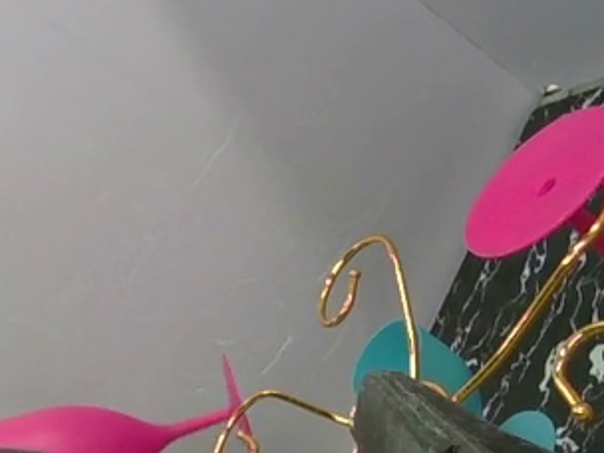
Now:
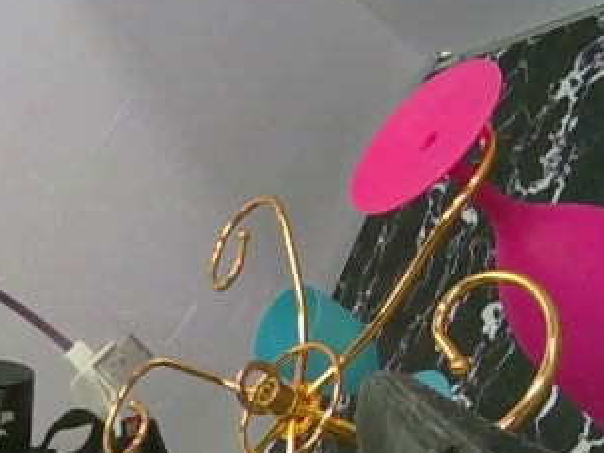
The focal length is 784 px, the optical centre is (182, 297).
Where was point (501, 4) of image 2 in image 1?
out of view
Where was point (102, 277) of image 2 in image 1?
[200, 306]
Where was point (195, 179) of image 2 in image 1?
[294, 213]
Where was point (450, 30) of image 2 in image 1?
[556, 64]
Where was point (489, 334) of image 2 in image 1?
[598, 376]
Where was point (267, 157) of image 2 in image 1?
[366, 192]
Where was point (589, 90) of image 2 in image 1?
out of view
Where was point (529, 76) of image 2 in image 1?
out of view
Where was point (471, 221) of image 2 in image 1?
[579, 260]
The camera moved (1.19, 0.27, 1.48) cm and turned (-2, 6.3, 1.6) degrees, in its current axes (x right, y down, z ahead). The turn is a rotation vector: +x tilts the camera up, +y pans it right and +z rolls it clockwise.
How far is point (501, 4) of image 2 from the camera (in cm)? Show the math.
Match in image 1: out of view, so can't triangulate
Estimated depth ≈ 87.7 cm
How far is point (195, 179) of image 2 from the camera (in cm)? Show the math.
Match in image 1: (294, 213)
Lens distortion: small
Corrected for the turn = (294, 213) rotated by (2, -6.3, -1.6) degrees = (205, 184)
Disparity in x = 205 − 195 = 10 px
Pixels from centre = 205 − 182 = 23 px
Depth = (focal length × move right − pixels from centre × move ahead) / disparity = (784 × 1.19 − 23 × 1.48) / 10 = (932.96 − 34.04) / 10 = 898.92 / 10 = 89.9 cm
